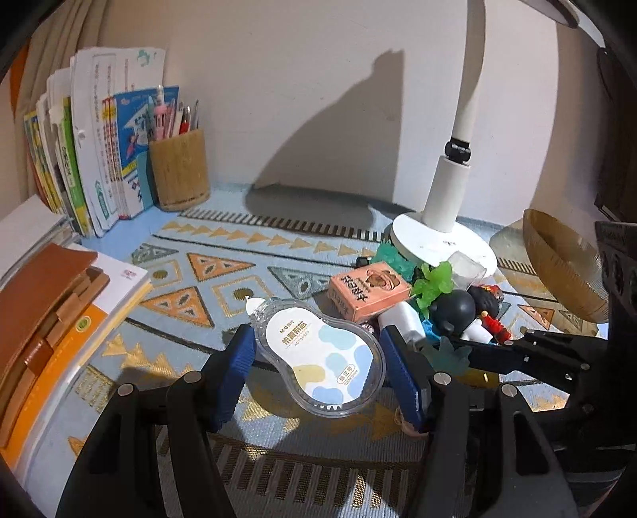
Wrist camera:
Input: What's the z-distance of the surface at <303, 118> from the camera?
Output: Around 333 mm
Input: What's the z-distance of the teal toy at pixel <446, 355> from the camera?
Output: Around 139 mm
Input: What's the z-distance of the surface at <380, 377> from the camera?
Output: Around 101 mm
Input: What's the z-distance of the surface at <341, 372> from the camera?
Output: Around 101 mm
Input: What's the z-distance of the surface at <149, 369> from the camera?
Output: Around 140 mm
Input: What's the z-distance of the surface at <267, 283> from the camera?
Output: Around 231 mm
